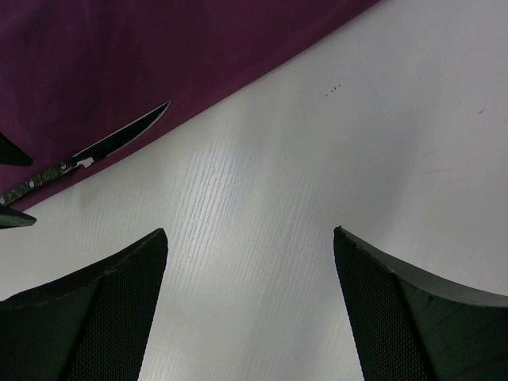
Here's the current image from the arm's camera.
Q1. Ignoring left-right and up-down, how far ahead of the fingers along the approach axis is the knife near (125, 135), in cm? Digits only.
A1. 15.4

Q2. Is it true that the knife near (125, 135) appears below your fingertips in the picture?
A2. no

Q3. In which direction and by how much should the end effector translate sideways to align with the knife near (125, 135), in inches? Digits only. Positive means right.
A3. -4.7

